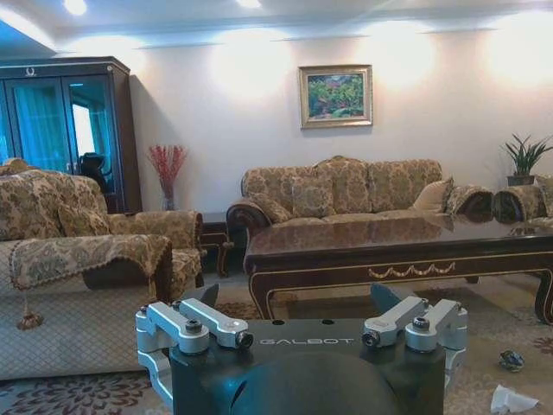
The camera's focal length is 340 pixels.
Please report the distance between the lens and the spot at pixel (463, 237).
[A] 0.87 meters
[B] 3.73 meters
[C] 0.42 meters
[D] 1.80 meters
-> [D]
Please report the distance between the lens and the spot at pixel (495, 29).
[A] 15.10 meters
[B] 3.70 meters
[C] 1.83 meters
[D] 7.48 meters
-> [B]
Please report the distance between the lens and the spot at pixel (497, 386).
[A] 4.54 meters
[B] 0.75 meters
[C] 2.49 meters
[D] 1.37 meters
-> [D]
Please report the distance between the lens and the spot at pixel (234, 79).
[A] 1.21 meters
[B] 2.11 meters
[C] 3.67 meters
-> [C]
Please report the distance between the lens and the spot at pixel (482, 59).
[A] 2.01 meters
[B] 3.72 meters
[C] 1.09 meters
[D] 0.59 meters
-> [B]
